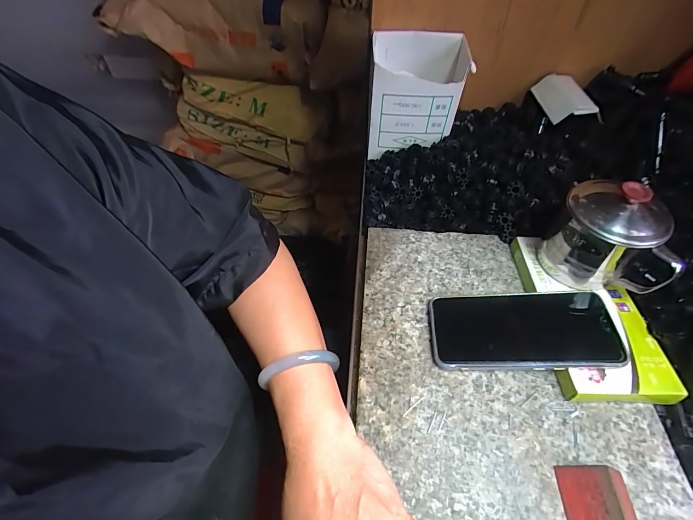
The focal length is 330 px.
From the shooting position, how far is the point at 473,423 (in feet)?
0.924

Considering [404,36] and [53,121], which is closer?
[53,121]

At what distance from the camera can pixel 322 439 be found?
0.799 feet

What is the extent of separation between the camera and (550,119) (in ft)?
1.419

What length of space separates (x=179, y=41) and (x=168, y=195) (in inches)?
33.27

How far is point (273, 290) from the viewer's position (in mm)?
294

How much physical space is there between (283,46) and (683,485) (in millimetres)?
1006

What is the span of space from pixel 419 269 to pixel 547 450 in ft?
0.650

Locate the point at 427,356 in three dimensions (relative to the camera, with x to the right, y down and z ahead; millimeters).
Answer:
(77, 91, 318)

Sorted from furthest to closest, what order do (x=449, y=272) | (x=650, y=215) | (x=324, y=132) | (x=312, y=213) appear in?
1. (x=312, y=213)
2. (x=324, y=132)
3. (x=449, y=272)
4. (x=650, y=215)

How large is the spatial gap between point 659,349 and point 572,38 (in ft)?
1.325

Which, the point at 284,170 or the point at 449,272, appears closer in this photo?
the point at 449,272

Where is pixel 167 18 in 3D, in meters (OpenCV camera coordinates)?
(-0.441, -0.596, 0.823)

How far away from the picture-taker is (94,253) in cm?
19.0

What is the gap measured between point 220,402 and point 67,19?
188.9cm

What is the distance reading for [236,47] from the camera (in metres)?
0.848

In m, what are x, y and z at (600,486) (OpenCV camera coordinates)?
(0.180, 0.161, 0.237)

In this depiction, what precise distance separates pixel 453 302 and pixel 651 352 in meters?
0.173

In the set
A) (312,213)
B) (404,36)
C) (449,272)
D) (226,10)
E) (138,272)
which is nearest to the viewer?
(138,272)

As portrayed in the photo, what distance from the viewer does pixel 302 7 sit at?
29.44 inches

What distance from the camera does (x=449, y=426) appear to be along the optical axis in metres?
0.280

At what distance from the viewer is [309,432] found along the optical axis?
0.803 ft

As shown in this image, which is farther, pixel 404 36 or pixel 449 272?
pixel 404 36
